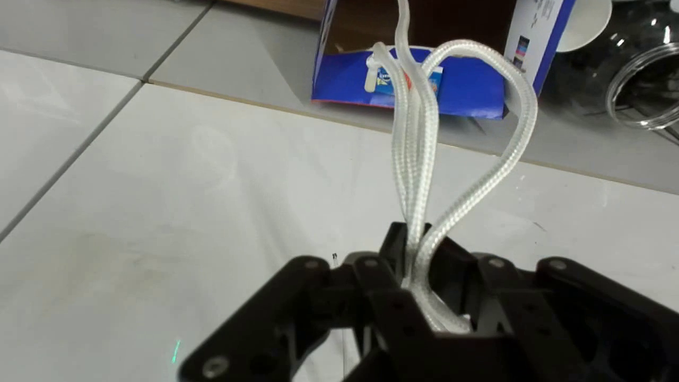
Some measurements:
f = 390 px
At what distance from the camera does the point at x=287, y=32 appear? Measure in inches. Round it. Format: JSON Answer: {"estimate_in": 25}
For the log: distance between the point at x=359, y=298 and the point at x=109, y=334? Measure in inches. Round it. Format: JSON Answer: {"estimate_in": 9}
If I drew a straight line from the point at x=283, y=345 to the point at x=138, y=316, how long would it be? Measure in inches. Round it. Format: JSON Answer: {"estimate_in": 9}
